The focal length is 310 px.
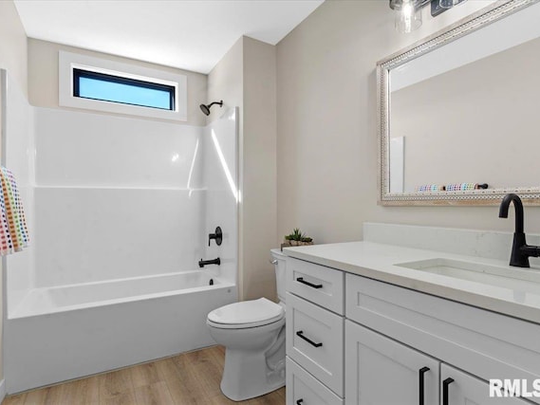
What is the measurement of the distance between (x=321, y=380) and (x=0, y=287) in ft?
6.27

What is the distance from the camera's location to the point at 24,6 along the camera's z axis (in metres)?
2.15

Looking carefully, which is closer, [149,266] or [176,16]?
[176,16]

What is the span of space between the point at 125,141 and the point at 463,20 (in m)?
2.74

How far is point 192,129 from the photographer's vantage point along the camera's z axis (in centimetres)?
328

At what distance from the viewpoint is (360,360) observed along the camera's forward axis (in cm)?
106

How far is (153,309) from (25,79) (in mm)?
2117

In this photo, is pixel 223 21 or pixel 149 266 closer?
pixel 223 21

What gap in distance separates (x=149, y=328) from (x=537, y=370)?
2.18 m

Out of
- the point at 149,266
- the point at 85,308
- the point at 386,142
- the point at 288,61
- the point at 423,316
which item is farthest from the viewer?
the point at 149,266

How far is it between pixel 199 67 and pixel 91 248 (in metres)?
2.05

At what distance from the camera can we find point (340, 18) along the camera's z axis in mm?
2002

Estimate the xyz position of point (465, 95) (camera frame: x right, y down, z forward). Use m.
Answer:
(0.83, -0.46, 1.35)

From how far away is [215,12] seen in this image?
2.26 meters

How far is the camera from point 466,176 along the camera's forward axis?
134 cm

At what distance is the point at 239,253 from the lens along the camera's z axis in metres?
2.57

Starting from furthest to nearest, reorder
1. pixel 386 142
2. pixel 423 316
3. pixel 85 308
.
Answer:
pixel 85 308 > pixel 386 142 > pixel 423 316

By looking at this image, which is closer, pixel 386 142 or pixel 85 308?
pixel 386 142

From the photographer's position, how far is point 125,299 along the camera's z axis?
2.20 metres

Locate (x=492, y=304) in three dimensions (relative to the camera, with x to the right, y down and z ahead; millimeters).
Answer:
(494, 228, 705)

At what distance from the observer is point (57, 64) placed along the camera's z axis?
2691 mm

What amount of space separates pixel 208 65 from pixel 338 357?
2.94m

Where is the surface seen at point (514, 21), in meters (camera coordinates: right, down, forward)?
(0.91, -0.68, 1.18)
